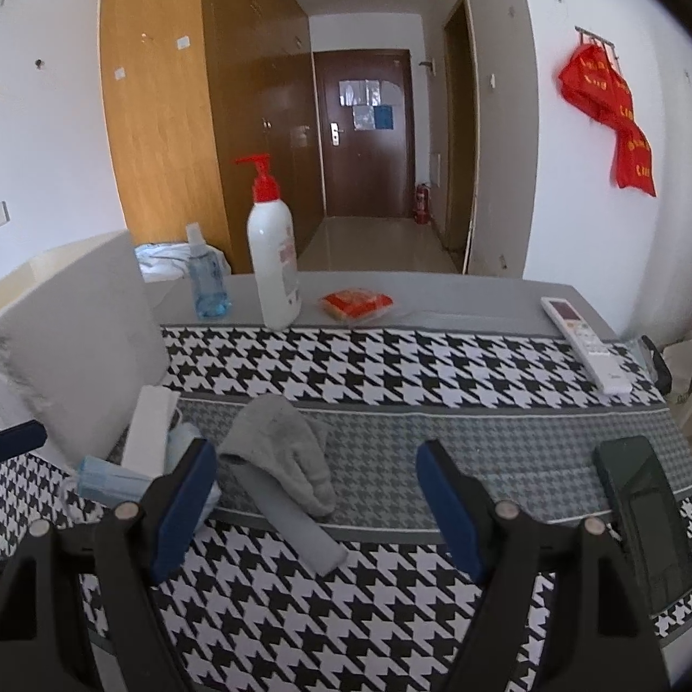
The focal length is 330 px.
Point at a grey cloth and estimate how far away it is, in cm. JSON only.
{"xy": [271, 433], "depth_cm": 21.5}
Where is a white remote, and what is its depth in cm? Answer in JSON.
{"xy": [600, 362], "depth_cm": 26.5}
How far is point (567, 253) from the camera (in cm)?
102.7
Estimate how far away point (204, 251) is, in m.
0.39
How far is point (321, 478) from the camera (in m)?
0.22
